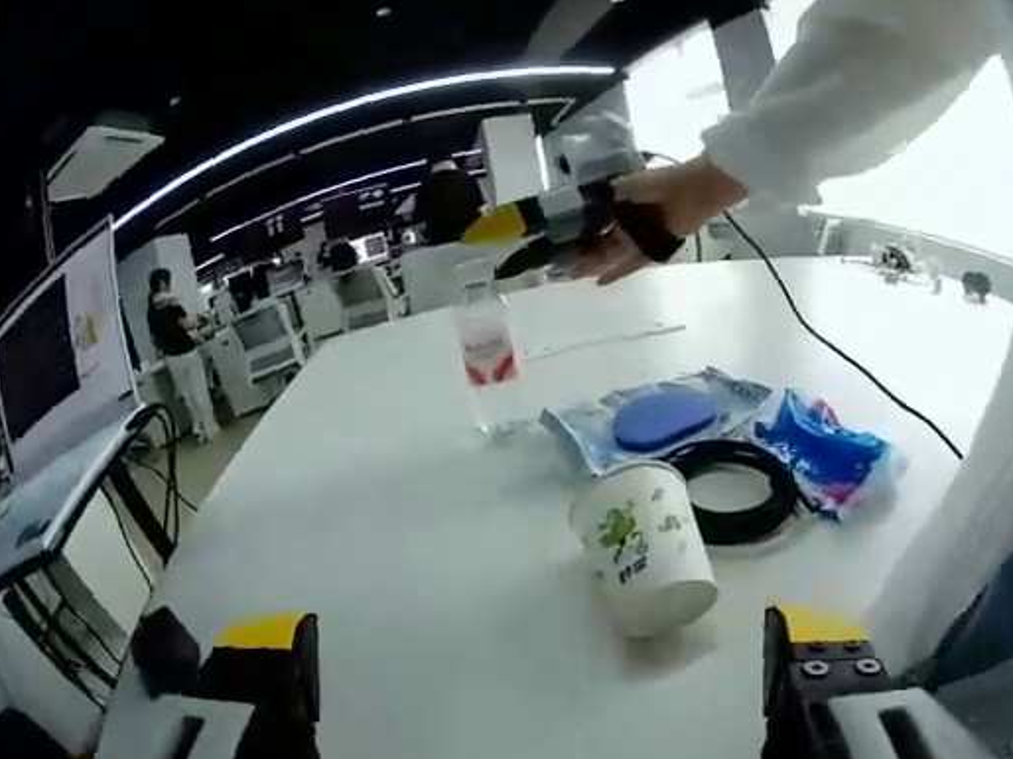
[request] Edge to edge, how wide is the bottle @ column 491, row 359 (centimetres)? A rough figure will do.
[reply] 5
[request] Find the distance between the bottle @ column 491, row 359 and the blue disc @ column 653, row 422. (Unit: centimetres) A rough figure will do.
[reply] 16
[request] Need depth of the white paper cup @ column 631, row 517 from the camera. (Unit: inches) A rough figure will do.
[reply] 8
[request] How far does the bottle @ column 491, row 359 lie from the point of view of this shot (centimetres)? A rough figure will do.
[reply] 37
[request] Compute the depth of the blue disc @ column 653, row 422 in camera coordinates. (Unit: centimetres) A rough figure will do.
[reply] 38
